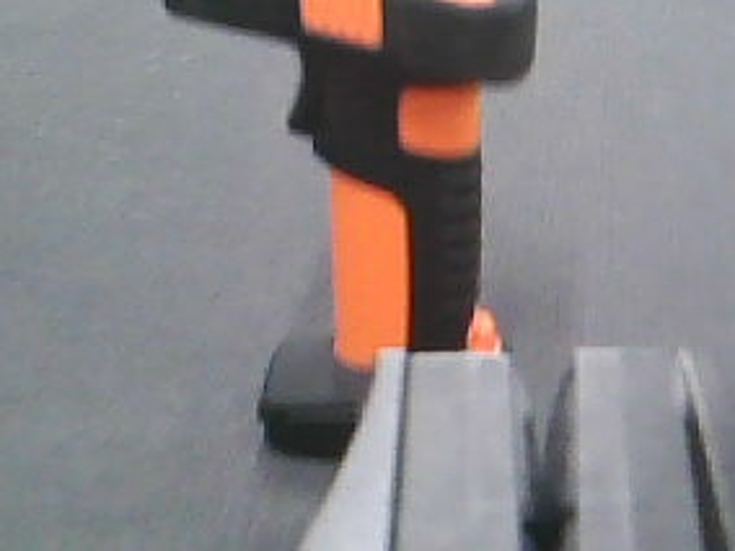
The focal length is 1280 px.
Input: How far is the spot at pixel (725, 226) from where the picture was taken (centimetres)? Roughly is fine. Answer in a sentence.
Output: The spot at pixel (725, 226) lies at roughly 52 centimetres from the camera.
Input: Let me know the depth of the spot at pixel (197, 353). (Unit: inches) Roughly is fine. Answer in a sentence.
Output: Measured from the camera, the spot at pixel (197, 353) is 18 inches away.
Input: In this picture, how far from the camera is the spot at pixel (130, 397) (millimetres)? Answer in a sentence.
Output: In this image, the depth of the spot at pixel (130, 397) is roughly 442 millimetres.
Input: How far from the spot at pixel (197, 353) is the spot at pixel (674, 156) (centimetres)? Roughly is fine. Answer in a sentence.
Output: Measured point to point, the spot at pixel (674, 156) and the spot at pixel (197, 353) are 24 centimetres apart.
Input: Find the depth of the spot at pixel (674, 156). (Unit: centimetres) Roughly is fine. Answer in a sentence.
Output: From where the picture was taken, the spot at pixel (674, 156) is about 57 centimetres away.
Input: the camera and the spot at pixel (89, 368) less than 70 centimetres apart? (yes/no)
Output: yes
